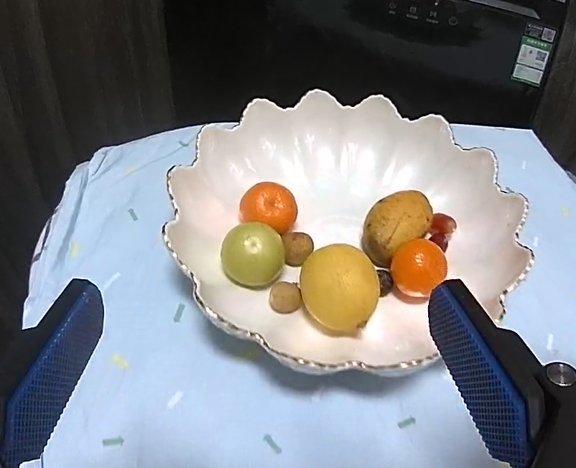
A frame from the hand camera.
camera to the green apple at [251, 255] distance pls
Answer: 0.314m
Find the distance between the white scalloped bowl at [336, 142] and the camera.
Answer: 0.423m
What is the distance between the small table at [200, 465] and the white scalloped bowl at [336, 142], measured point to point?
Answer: 0.311m
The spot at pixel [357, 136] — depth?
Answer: 0.422m
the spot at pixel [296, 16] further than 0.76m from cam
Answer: no
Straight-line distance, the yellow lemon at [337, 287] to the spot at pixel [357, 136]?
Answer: 0.191m
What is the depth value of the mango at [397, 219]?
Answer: 0.348m
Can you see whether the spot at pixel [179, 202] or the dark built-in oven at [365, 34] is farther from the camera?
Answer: the dark built-in oven at [365, 34]
